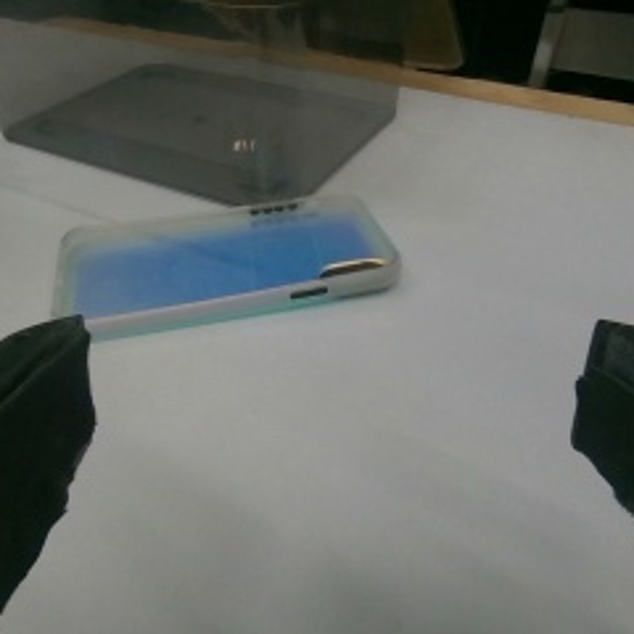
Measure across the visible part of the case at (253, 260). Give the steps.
Physical size ≈ 15.6 cm
Edges: (53, 289), (390, 241)
Size in the image = √((390 - 53)² + (289 - 241)²) = 340 px
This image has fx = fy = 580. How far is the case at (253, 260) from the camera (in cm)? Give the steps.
Distance from the camera = focal length × physical size / size in the image = 580 × 15.6 / 340 = 26.6 cm
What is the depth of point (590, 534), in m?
0.163
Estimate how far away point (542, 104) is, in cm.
44.5
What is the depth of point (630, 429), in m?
0.079
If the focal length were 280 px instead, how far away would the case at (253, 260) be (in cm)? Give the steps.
Distance from the camera = focal length × physical size / size in the image = 280 × 15.6 / 340 = 12.8 cm
